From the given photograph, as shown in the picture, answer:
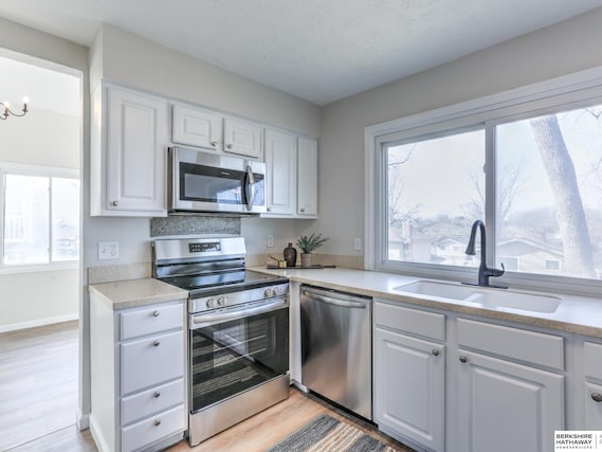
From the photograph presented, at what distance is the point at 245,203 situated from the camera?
95.0 inches

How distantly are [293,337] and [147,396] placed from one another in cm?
104

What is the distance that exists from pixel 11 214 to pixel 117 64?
3.29 metres

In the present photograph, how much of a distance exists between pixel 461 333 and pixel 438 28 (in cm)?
175

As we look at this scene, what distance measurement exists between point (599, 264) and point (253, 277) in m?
2.07

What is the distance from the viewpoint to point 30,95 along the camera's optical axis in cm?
346

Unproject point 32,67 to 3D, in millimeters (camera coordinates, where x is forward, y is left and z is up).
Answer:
(2749, 2411, 1422)

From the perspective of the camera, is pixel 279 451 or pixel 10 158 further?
pixel 10 158

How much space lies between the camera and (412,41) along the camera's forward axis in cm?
200

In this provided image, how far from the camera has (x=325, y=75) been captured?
2473 millimetres

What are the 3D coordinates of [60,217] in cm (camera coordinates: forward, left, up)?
(422, 331, 12)

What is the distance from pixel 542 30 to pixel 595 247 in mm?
1299

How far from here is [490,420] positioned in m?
1.47

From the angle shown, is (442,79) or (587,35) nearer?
(587,35)

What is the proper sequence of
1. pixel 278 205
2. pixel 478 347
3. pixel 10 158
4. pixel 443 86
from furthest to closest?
pixel 10 158
pixel 278 205
pixel 443 86
pixel 478 347

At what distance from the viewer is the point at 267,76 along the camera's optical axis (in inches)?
98.4

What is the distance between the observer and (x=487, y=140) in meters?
2.12

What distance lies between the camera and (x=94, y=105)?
1.94 m

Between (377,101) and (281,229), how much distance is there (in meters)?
1.47

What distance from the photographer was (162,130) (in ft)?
6.74

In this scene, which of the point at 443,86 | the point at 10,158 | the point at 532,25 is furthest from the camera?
the point at 10,158

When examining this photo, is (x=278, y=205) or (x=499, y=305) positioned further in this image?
(x=278, y=205)

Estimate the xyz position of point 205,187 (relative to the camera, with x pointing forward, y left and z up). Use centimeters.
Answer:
(218, 67, 27)
